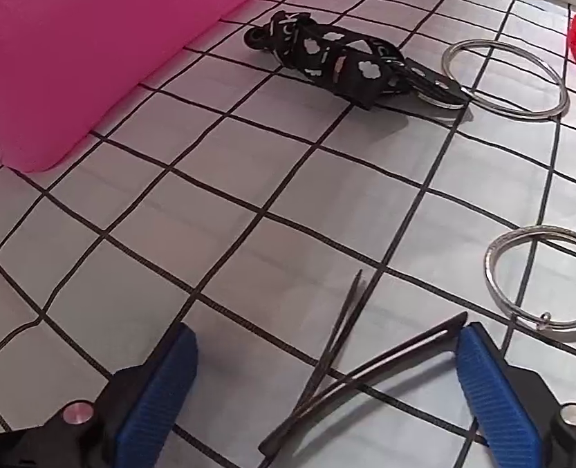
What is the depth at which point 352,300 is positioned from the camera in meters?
0.130

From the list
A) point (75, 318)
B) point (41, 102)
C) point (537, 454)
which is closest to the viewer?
point (537, 454)

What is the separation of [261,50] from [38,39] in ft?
0.405

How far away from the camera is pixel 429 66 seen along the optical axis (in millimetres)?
202

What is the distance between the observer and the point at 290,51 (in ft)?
0.613

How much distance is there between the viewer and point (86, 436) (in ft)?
0.224

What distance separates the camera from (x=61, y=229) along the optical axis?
0.509ft

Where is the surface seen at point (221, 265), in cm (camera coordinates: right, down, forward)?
(-2.2, 1.1, 14.1)

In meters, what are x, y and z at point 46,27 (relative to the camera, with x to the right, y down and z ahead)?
(-0.097, -0.079, 0.133)

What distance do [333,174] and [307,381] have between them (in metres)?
0.080

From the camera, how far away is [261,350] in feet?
0.402

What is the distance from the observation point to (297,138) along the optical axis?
17.4 cm

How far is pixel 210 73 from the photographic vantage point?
0.687ft

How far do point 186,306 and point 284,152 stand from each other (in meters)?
0.074

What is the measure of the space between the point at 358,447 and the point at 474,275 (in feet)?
0.221

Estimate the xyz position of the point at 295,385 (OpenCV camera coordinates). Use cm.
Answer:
(0.2, 4.3, 11.5)

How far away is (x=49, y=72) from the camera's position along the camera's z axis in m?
0.148

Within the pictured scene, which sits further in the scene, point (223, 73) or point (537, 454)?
point (223, 73)

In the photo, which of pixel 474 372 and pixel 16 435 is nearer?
pixel 16 435

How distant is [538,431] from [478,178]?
0.368 ft

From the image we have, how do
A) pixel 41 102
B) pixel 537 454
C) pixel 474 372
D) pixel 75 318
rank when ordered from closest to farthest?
pixel 537 454, pixel 474 372, pixel 75 318, pixel 41 102

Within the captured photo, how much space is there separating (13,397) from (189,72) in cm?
17.5

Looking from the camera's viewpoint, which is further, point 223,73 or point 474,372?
point 223,73
